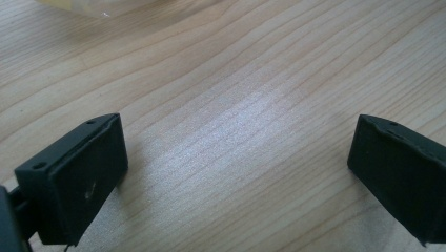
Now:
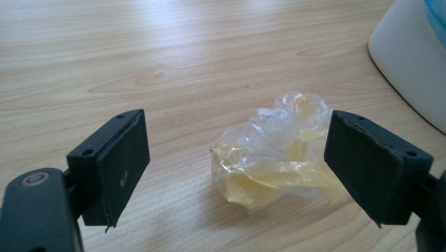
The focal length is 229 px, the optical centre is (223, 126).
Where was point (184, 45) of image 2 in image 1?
out of view
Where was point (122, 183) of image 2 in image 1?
on the gripper
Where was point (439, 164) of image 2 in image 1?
out of view
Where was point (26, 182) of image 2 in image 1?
on the gripper
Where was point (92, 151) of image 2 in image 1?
on the gripper
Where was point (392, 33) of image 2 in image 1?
out of view
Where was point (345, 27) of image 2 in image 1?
out of view
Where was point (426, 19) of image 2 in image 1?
out of view
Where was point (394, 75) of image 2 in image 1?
out of view
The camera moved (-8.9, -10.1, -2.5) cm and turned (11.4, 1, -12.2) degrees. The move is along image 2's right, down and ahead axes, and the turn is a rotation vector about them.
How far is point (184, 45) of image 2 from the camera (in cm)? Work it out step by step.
Same point in image 1: out of view, so can't triangulate
Depth ≈ 24.2 cm
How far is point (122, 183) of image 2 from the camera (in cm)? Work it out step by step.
Same point in image 1: it moves with the camera, so can't triangulate
Depth ≈ 8.1 cm
